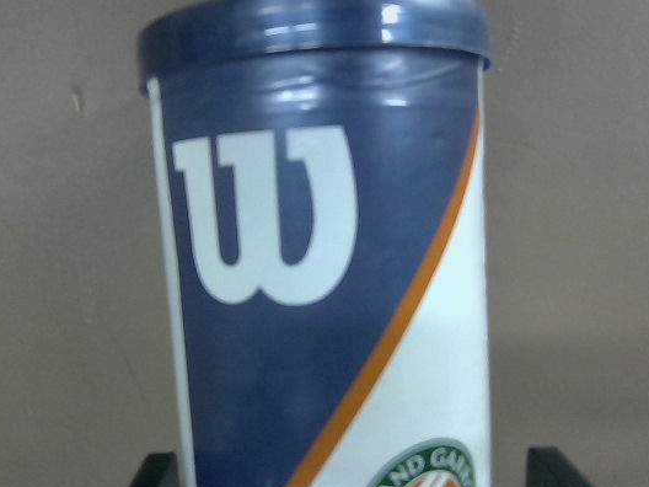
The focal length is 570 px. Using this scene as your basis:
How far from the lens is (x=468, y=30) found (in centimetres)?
11.0

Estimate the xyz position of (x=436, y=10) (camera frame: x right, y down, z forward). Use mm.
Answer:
(20, -41, 102)

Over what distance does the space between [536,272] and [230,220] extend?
0.12 metres

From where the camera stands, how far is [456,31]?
10.6 cm

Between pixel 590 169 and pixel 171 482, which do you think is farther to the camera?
pixel 590 169

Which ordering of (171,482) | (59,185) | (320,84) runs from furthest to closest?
(59,185) → (171,482) → (320,84)

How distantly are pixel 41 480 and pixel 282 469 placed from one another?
0.360 ft

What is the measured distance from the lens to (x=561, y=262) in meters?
0.19

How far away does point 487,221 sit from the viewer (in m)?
0.18

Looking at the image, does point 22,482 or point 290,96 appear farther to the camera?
point 22,482

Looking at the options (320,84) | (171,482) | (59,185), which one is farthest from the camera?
(59,185)

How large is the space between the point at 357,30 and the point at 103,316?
0.12 meters

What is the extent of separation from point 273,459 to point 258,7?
3.19 inches

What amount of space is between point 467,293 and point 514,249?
0.08 metres

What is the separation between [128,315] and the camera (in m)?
0.17

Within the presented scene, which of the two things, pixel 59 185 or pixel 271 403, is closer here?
pixel 271 403

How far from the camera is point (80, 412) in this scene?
17.3 cm

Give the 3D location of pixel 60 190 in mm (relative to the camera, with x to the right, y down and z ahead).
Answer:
(-78, -16, 166)

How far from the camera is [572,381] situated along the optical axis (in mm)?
192

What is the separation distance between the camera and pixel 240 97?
10.0 cm

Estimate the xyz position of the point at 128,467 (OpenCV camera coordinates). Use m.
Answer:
(-0.062, 0.071, 0.176)

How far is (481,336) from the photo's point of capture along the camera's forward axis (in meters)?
0.12

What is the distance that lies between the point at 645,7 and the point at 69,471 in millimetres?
232
